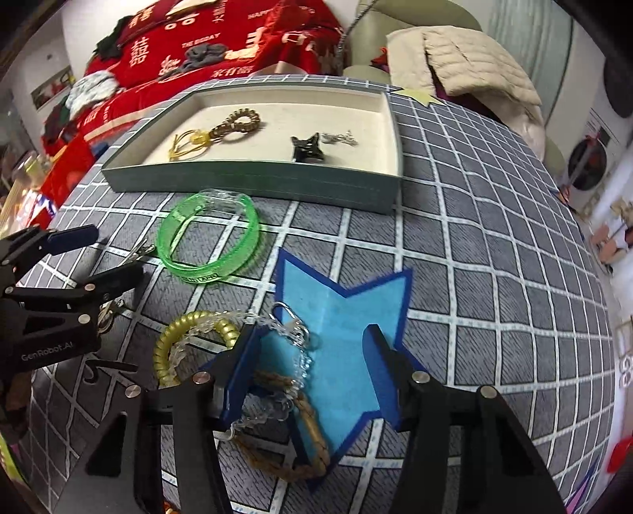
From the lens, the grey checked cloth at pixel column 494, row 253 is about 15cm away.
The estimated depth of the grey-green tray at pixel column 253, row 182 from the camera is 17cm.
The camera is separated from the black star clip at pixel column 309, row 148 by 19cm.
The camera sees pixel column 304, row 386 at a depth of 11cm.
Of pixel column 216, row 296 and pixel column 472, row 130, the more distant from the viewpoint is pixel column 472, row 130.
Along the camera's viewing axis, pixel column 199, row 247 is 16cm out.
Looking through the camera, pixel column 380, row 261 is about 15cm away.
Of the two, pixel column 121, row 175 and pixel column 112, row 318, the one nearest the camera is pixel column 112, row 318.
